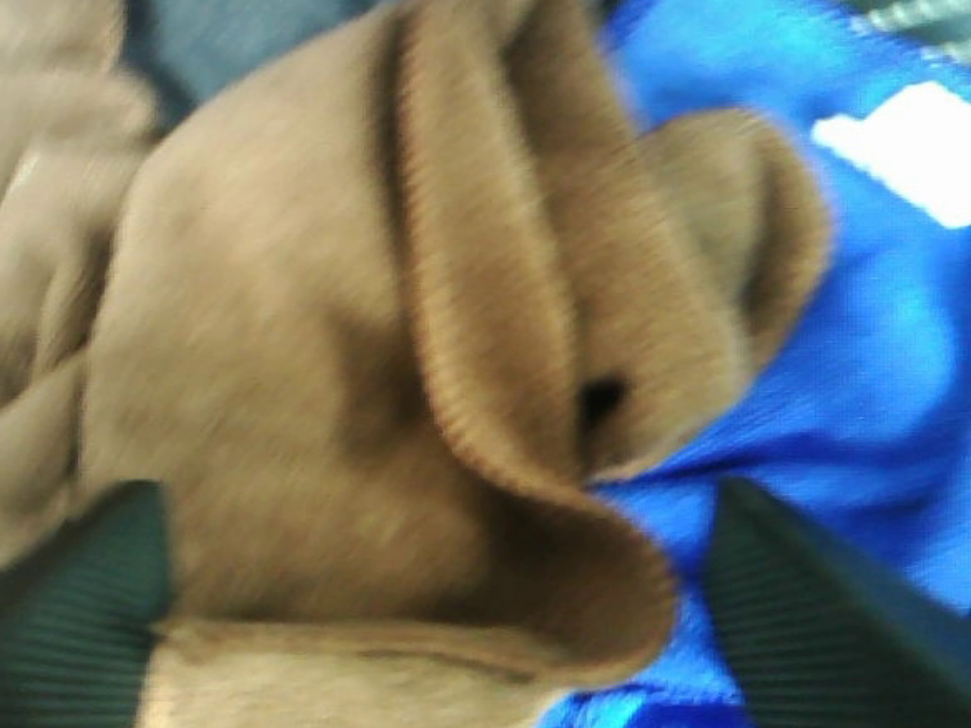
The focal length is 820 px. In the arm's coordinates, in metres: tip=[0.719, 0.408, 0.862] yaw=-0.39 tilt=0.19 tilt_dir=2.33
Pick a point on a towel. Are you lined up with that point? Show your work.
Towel: at (323, 341)
Where the gripper would land: (441, 516)
Offset right in the image ~ -0.020 m
Offset up in the image ~ 0.025 m
Image right, in the arm's axes = (cos(yaw), sin(yaw)) = (cos(-0.39), sin(-0.39)) = (0.925, -0.380)
Image up, in the arm's axes = (-sin(yaw), cos(yaw)) = (0.380, 0.925)
Move = offset right * image right + offset up * image up = -0.020 * (0.925, -0.380) + 0.025 * (0.380, 0.925) = (-0.009, 0.031) m
New position = tip + move = (0.719, 0.408) + (-0.009, 0.031) = (0.710, 0.439) m
Distance to move = sqrt((-0.009)**2 + 0.031**2) = 0.032 m
Lined up (within 0.02 m)? 0.032 >= 0.02, so no
